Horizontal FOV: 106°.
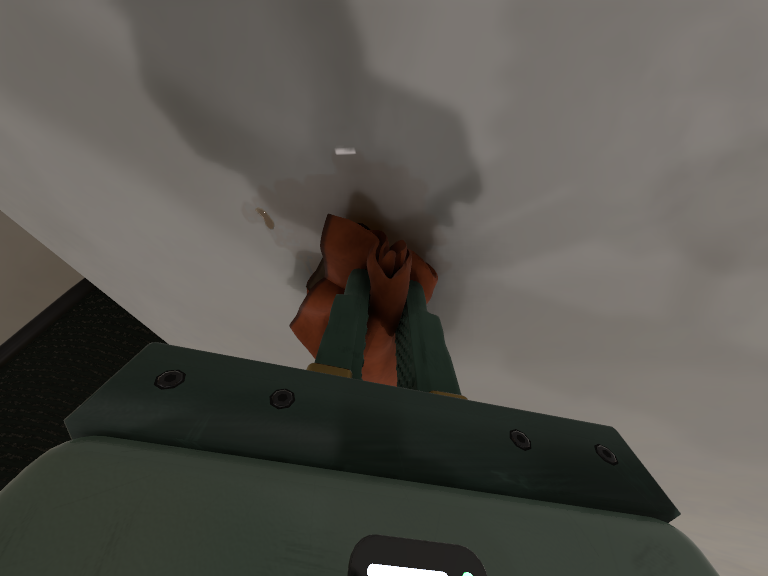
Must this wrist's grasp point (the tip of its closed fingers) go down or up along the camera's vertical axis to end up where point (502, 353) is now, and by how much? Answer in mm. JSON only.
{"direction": "down", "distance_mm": 42}

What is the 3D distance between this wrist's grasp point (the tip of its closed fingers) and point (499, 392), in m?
0.145

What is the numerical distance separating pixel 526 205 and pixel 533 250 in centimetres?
2.3

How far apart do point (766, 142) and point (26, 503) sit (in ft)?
0.556

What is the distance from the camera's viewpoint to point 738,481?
8.25 inches

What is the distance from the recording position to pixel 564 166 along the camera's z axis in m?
0.101

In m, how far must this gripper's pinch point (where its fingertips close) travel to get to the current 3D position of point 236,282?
0.150

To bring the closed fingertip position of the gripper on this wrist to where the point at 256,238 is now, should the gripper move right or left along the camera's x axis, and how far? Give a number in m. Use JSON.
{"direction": "left", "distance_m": 0.082}

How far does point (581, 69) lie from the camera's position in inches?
3.22

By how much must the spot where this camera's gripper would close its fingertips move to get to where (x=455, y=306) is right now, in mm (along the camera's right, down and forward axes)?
(43, 9, 19)

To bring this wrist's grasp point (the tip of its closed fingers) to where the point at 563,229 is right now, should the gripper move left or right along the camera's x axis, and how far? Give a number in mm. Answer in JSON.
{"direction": "right", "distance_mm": 73}

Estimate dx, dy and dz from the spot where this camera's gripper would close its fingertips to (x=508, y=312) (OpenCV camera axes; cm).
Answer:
(7.0, 1.2, 0.9)

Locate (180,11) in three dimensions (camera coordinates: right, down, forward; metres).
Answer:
(-0.074, -0.100, 0.105)

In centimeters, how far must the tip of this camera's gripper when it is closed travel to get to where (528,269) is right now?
7.1

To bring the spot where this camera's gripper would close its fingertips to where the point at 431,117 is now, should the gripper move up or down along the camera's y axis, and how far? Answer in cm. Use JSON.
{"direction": "up", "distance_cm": 6.2}

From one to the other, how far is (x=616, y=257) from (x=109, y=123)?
10.17 inches

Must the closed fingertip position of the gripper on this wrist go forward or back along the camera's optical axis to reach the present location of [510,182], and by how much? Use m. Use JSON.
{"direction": "back", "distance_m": 0.042}

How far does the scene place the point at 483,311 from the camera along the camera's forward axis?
167 millimetres

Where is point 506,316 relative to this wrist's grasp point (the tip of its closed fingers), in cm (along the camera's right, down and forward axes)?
(7.0, 1.5, 1.1)

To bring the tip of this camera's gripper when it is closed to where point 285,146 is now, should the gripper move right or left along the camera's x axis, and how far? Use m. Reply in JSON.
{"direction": "left", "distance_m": 0.044}
